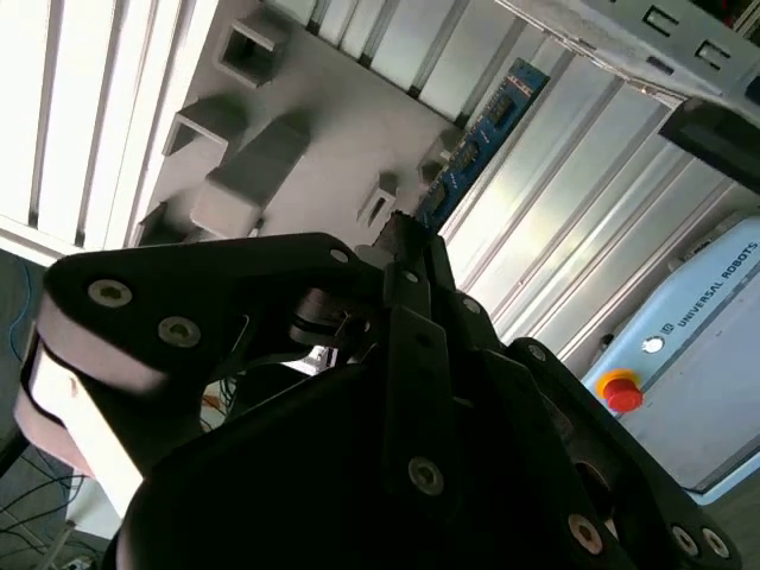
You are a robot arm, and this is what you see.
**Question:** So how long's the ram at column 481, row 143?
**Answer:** 5.8 centimeters

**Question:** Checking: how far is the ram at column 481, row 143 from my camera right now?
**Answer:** 15.0 centimeters

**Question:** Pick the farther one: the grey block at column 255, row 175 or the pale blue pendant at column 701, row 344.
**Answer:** the pale blue pendant

